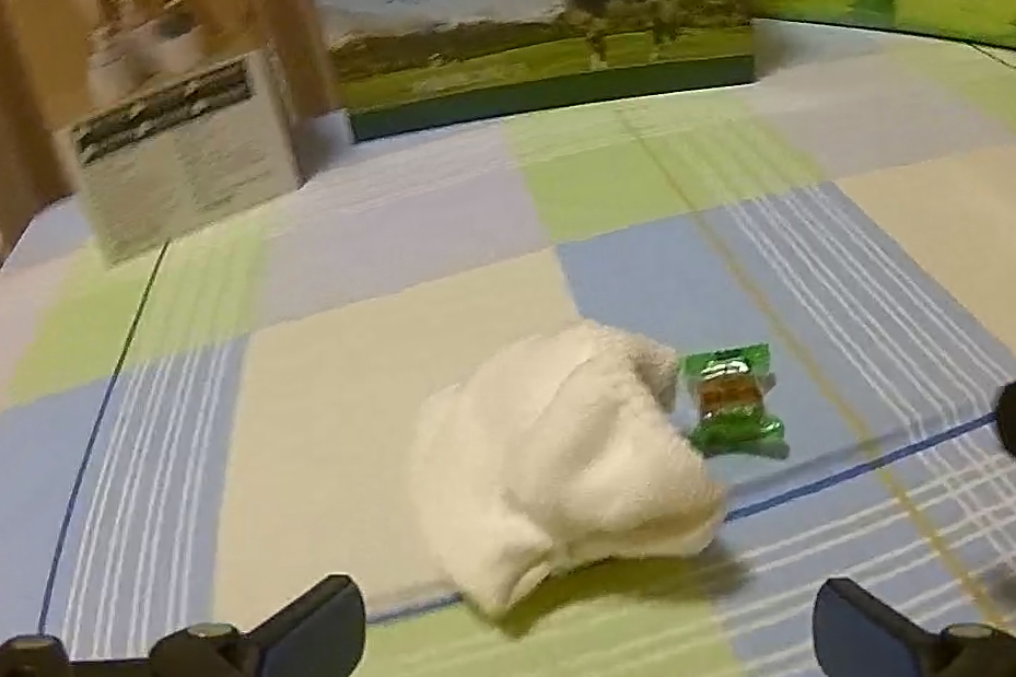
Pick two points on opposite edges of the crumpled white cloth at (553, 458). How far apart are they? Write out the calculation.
Physical size ≈ 6.9 cm
Edge pixels: (514, 341), (590, 565)
Size in the image = sqrt((590 - 514)^2 + (565 - 341)^2) = 237 px
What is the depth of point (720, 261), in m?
0.353
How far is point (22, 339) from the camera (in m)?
0.388
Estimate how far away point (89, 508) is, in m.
0.280
